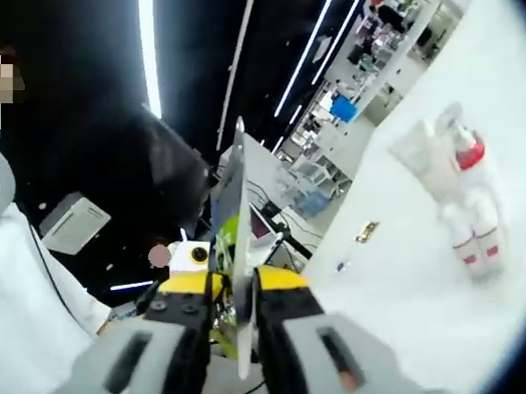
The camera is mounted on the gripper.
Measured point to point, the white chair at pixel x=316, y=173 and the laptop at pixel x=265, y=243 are 116.8 inches apart.
